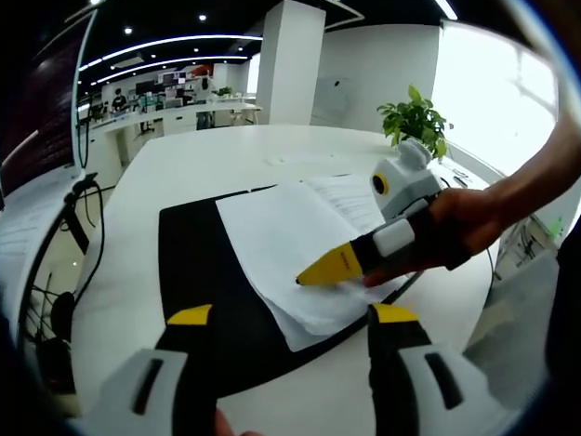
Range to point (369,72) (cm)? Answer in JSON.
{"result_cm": 218.4}
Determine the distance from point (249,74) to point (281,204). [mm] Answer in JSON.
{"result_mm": 7061}
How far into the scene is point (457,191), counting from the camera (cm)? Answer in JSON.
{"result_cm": 14.3}
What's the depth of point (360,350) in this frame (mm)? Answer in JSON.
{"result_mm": 160}
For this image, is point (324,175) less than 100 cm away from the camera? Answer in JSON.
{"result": true}
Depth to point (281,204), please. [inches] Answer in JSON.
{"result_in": 14.0}
